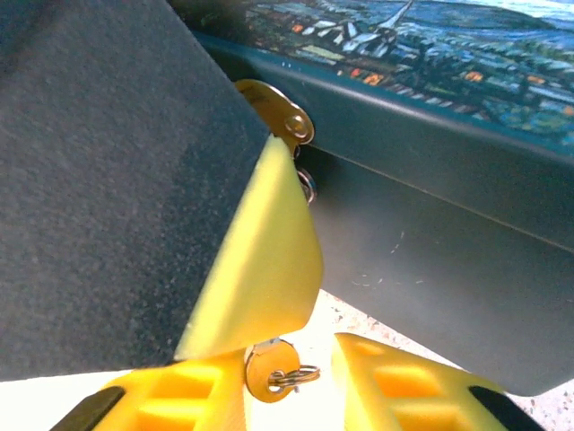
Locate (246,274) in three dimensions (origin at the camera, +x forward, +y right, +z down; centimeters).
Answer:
(5.0, -0.6, 0.8)

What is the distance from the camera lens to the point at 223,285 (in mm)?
47

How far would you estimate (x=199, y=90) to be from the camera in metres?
0.047

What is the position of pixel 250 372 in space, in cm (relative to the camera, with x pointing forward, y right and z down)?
(8.3, -0.9, 3.6)

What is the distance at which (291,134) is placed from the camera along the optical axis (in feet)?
0.250

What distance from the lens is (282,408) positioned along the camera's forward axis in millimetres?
163

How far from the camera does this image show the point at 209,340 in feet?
0.151

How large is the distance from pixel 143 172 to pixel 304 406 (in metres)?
0.155

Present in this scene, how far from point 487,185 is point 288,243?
36mm

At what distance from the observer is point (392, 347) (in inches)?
3.13

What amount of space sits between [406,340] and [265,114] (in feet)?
0.467

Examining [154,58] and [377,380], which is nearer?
[154,58]

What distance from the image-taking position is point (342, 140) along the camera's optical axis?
0.071m

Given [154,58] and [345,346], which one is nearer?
[154,58]

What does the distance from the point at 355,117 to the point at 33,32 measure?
4.8cm

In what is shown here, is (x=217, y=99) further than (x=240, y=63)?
No

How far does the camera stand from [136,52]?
1.68 inches

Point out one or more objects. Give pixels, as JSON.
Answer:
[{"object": "key", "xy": [273, 370]}]
